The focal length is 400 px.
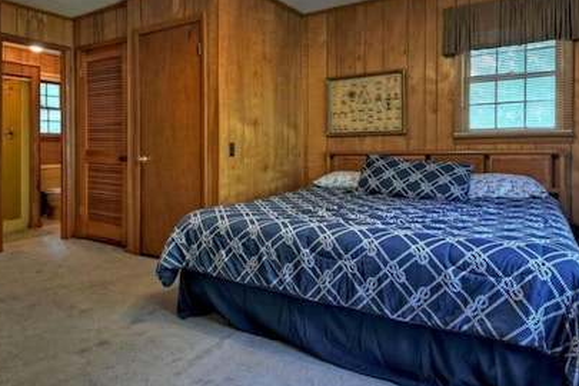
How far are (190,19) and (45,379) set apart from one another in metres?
2.76

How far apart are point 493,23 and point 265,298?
9.80 feet

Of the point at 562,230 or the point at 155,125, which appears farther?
the point at 155,125

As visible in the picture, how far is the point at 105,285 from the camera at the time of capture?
9.95 ft

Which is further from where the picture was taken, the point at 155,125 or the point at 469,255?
the point at 155,125

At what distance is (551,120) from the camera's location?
3.32m

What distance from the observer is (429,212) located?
2437 mm

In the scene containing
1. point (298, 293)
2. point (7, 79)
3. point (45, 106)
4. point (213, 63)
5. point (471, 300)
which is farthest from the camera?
point (45, 106)

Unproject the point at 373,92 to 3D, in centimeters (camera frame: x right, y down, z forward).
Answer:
(85, -104, 402)

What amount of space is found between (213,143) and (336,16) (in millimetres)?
2069

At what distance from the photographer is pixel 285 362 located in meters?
2.02

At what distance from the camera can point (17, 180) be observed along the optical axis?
5.08 metres

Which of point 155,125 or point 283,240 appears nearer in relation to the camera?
point 283,240

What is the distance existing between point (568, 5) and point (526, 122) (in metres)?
0.95

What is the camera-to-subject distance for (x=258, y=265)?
210 centimetres

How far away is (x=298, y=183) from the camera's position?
4493 mm

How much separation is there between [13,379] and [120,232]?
7.99 feet

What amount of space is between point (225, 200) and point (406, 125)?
1.90m

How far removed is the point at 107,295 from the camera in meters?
2.83

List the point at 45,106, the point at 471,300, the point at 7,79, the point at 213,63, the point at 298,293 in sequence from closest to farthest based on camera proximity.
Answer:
the point at 471,300 → the point at 298,293 → the point at 213,63 → the point at 7,79 → the point at 45,106

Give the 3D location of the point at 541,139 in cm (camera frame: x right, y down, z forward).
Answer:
(206, -46, 336)

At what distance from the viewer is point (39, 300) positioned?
2.72 metres

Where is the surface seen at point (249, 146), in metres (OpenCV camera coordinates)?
(-0.37, -0.44, 3.66)
